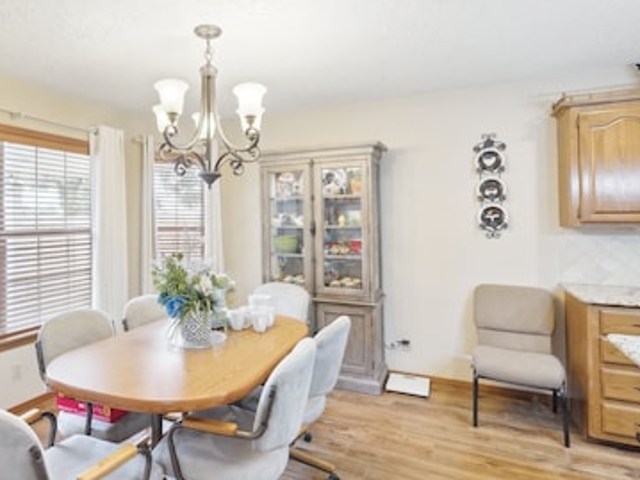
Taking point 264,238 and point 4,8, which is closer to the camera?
point 4,8

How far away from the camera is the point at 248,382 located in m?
1.71

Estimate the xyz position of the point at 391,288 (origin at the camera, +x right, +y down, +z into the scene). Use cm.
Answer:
(58, 43, 392)

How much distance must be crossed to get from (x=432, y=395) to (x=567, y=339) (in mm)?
1051

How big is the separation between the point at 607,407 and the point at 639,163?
1.56 metres

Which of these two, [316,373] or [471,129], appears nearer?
[316,373]

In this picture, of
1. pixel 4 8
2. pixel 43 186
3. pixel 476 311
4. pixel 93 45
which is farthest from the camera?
pixel 476 311

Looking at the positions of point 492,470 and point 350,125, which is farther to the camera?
point 350,125

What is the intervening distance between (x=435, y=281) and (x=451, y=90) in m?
1.60

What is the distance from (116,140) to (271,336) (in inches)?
91.8

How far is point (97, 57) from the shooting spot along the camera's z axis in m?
2.46

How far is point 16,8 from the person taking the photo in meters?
1.83

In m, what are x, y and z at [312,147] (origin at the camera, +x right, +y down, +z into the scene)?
(-0.11, -0.80, 3.64)

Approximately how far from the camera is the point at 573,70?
11.2 feet

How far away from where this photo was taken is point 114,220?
11.1 ft

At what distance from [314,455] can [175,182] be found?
2.77 m

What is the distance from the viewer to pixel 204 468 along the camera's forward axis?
1600 millimetres

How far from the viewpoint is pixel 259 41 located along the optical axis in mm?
2408

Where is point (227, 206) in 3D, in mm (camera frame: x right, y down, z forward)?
(-1013, -353, 4242)

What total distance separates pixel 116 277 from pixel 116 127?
1.42 meters

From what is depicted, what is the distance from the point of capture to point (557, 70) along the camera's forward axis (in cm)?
338

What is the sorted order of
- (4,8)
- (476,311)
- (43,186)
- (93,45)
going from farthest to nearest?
1. (476,311)
2. (43,186)
3. (93,45)
4. (4,8)

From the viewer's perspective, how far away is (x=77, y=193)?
10.7 ft
